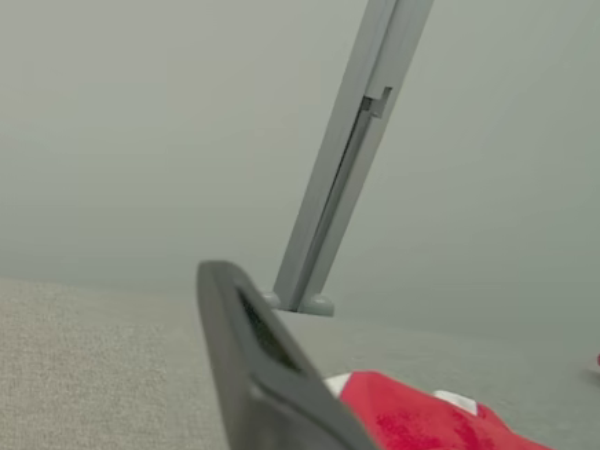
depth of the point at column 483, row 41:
80.0 centimetres
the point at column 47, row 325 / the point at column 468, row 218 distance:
60.3 centimetres
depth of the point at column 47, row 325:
40.1 centimetres
